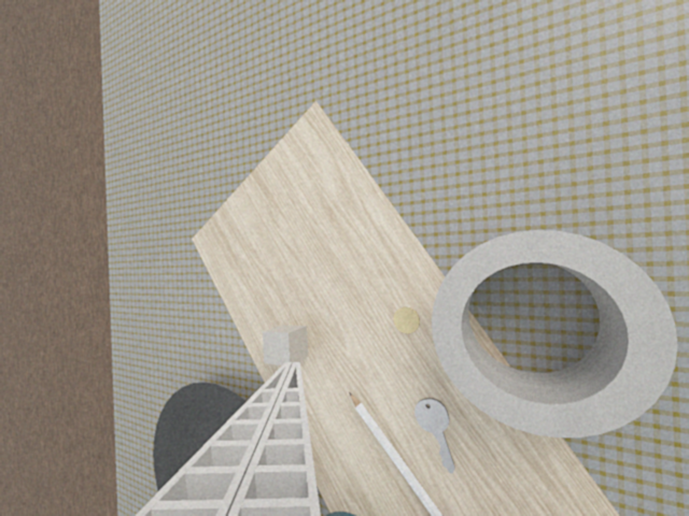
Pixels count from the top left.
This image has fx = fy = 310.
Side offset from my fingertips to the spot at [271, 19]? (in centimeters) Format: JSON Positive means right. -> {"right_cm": -4.8}
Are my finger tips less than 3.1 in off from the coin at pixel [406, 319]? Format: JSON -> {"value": false}
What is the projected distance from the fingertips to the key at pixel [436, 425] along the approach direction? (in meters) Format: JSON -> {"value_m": 0.079}
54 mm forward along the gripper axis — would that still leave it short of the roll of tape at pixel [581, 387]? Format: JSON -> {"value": false}
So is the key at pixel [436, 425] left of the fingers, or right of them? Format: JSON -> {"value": "right"}
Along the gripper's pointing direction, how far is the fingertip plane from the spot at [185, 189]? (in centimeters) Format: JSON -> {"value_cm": 23.7}
